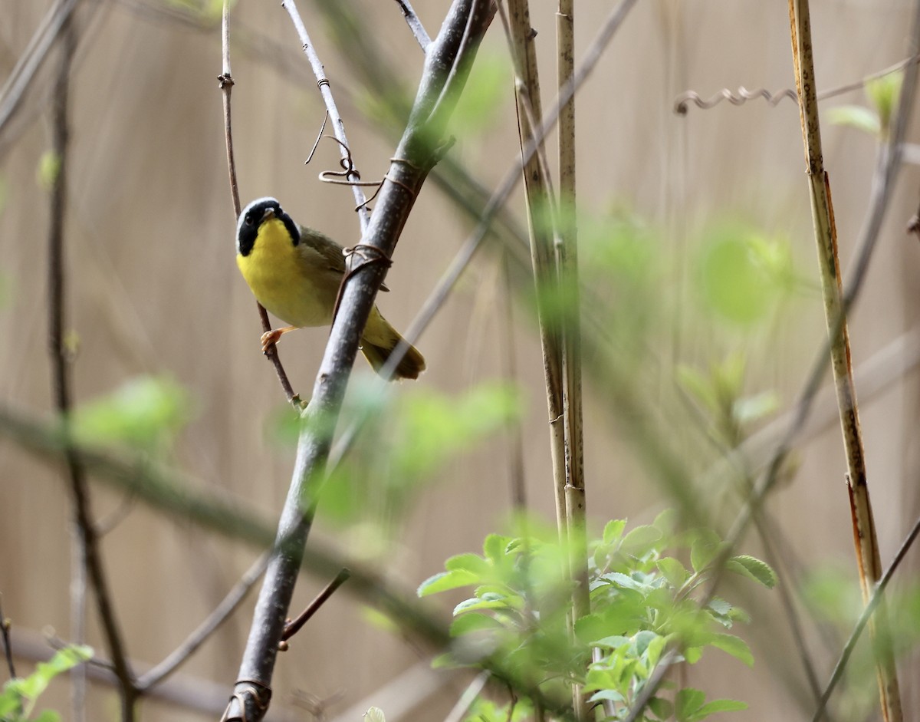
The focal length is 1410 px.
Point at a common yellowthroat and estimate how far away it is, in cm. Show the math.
Location: (304, 281)
Endpoints: (240, 220), (417, 377)
Size in the image = √((417 − 240)² + (377 − 220)²) = 237 px
Actual size ≈ 10.3 cm
Distance from the camera = focal length × actual size / size in the image = 1410 × 10.3 / 237 = 61.3 cm
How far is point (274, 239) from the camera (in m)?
0.614
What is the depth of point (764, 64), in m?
0.741
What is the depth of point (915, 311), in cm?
70.0
